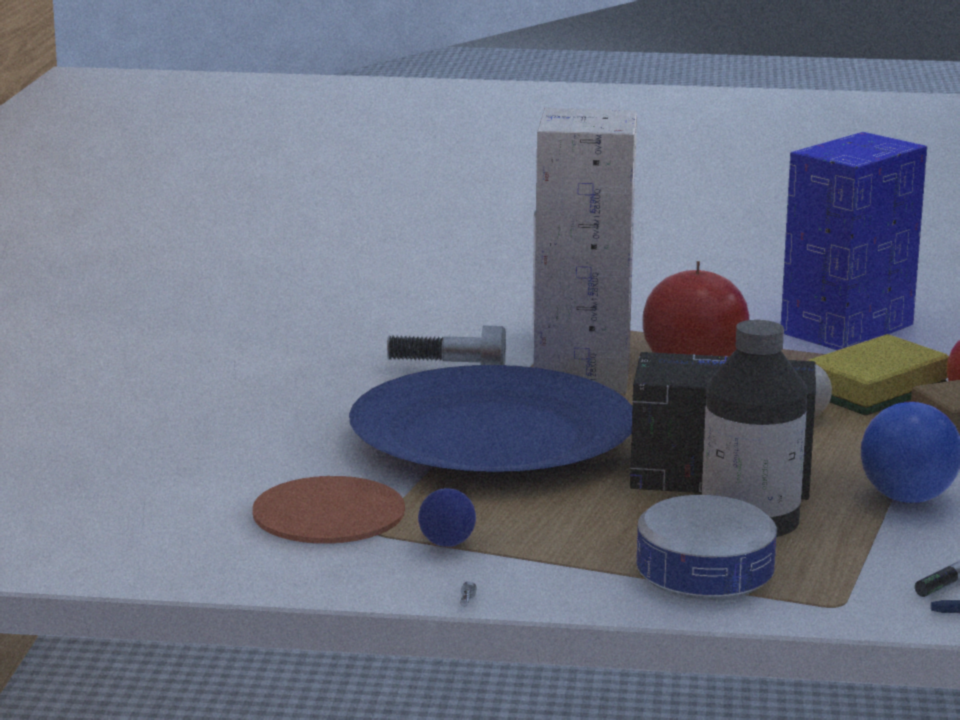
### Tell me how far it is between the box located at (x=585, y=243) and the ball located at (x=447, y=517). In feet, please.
About 1 ft, straight-line.

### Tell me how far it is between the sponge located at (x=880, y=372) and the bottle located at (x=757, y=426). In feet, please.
About 1 ft, straight-line.

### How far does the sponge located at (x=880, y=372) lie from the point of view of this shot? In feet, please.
The depth is 5 ft.

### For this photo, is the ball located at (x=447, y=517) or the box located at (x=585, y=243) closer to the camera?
The ball is the nearer one.

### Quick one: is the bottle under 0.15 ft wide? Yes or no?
No

